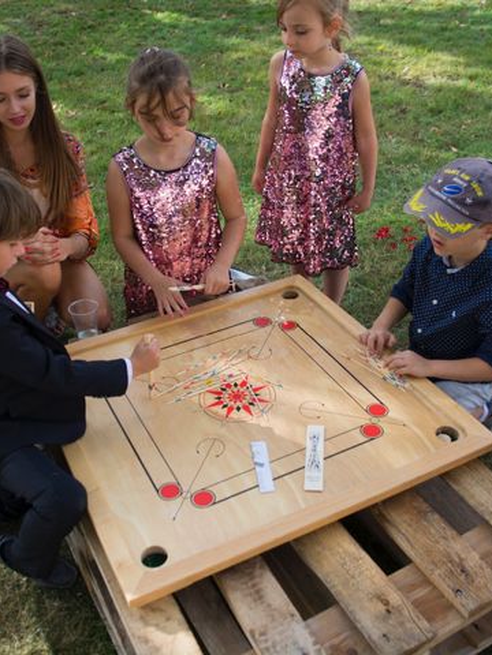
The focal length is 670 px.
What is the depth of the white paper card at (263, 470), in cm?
193.4
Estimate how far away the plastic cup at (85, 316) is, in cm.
268.9
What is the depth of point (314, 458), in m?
1.944
